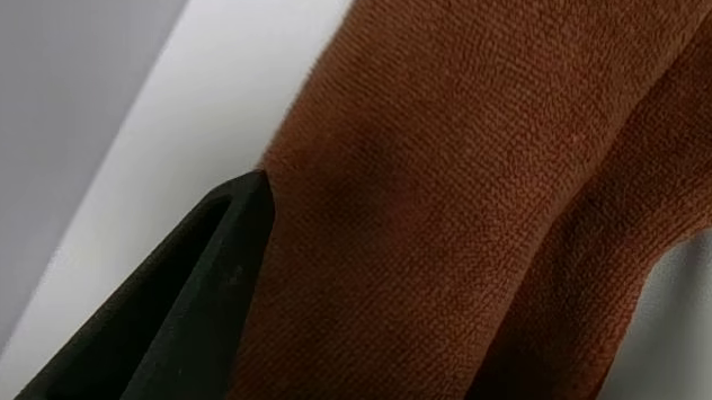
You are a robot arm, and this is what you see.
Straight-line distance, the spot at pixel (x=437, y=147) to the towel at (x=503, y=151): 1.2 centimetres.
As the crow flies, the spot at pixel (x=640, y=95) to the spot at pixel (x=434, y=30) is 4.0 centimetres.
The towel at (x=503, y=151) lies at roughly 12.9 centimetres from the camera.
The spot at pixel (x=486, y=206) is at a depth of 13.0 centimetres.
